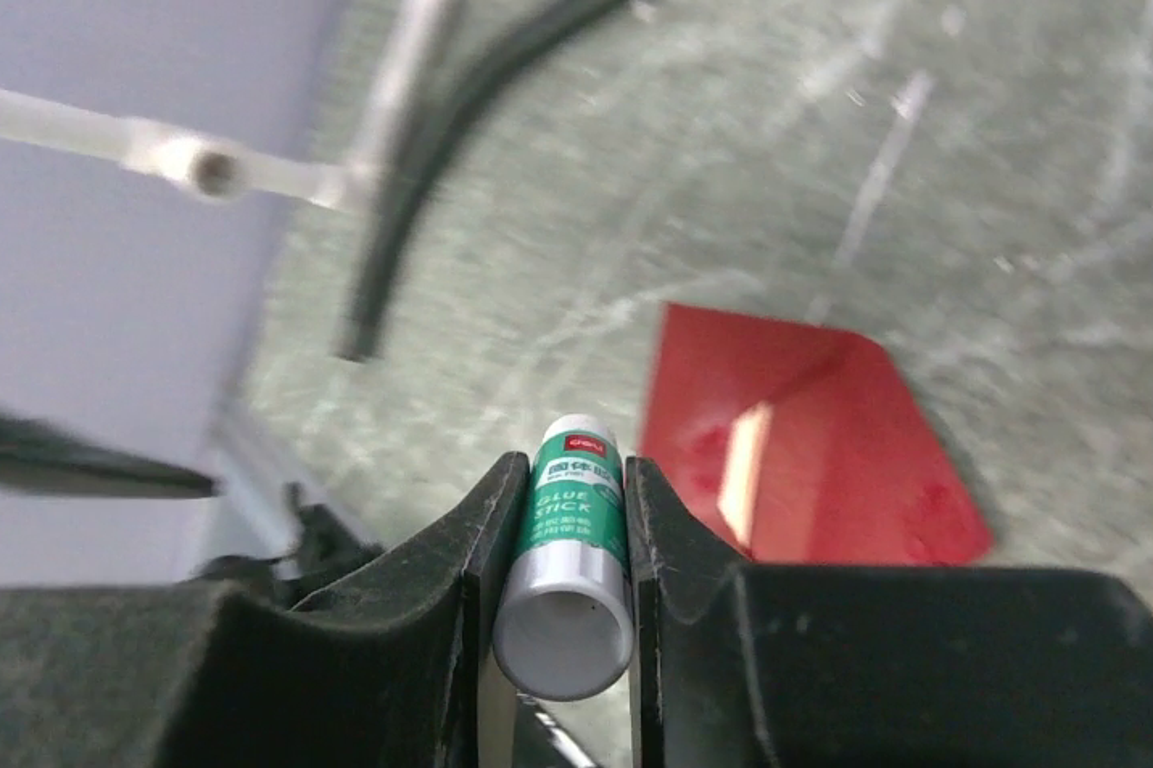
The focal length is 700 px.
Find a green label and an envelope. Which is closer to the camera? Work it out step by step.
Green label: pixel (575, 503), depth ≈ 11.9 cm
Envelope: pixel (794, 446), depth ≈ 36.6 cm
Compare the depths: 11.9 < 36.6
Answer: green label
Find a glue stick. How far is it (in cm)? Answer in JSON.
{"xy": [561, 628], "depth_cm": 10.1}
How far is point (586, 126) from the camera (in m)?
0.45
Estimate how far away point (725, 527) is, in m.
0.39
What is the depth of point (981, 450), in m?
0.32
